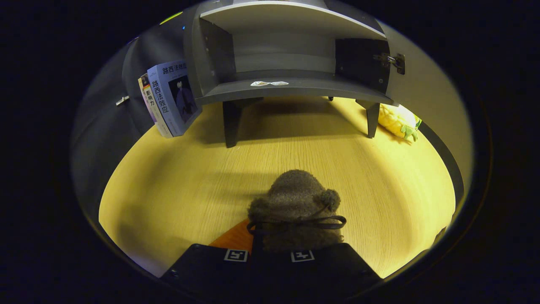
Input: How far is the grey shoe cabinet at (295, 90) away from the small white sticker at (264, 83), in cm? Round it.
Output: About 6 cm apart.
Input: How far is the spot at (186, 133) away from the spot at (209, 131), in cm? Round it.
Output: About 8 cm apart.
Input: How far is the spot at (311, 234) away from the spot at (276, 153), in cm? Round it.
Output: About 18 cm apart.
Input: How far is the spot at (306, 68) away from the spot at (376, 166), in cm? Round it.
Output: About 42 cm apart.
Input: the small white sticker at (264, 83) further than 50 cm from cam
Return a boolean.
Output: False
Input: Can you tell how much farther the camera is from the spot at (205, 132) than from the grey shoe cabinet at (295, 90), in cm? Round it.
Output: by 15 cm
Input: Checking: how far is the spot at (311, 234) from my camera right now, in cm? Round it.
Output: It's roughly 9 cm from the lens.
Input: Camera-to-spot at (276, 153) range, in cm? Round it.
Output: It's 25 cm away.
